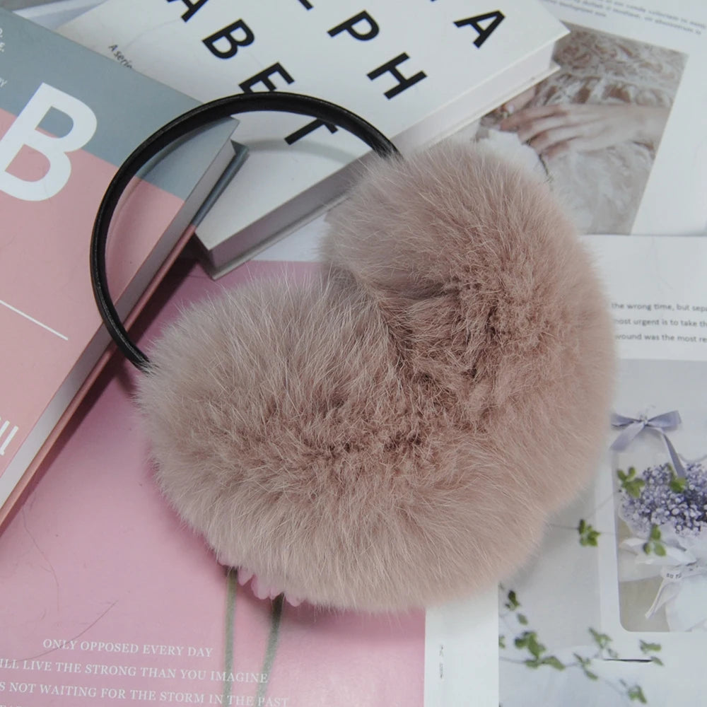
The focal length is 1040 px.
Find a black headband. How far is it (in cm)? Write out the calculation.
Position in the image: (173, 136)
Edges: (90, 267), (305, 95)
Apparent span = sqrt((305 - 90)^2 + (267 - 95)^2) = 275 px
Real span ≈ 11.0 cm
Depth = focal length * real span / apparent span = 1040 * 11.0 / 275 = 41.6 cm
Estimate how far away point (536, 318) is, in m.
0.341
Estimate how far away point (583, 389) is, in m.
0.352
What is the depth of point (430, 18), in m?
0.481
